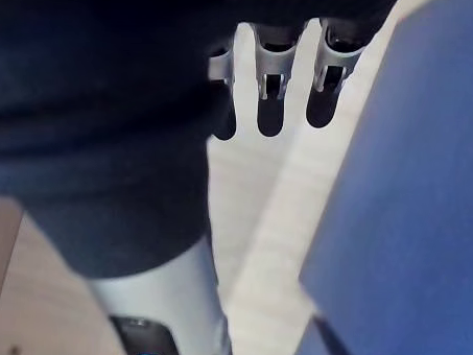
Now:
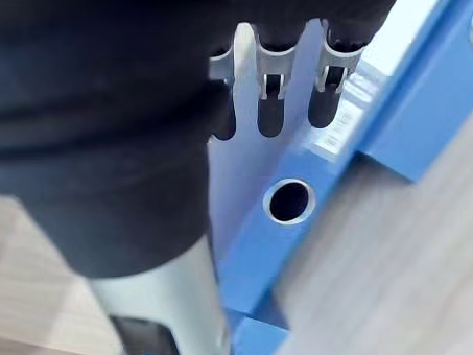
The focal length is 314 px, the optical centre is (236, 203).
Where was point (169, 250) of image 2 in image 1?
on the gripper
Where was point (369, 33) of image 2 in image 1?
on the gripper
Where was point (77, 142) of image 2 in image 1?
on the gripper
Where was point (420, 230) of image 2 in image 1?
out of view
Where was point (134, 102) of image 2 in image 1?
on the gripper
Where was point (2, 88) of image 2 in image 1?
on the gripper
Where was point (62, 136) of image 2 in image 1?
on the gripper
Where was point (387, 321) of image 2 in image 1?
out of view
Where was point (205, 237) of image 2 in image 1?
on the gripper
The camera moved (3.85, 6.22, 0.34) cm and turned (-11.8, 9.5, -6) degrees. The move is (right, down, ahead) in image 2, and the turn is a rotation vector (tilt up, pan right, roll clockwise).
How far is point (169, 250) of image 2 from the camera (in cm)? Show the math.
Same point in image 1: it moves with the camera, so can't triangulate
Estimated depth ≈ 6.1 cm
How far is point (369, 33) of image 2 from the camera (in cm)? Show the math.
Same point in image 1: it moves with the camera, so can't triangulate
Estimated depth ≈ 9.2 cm
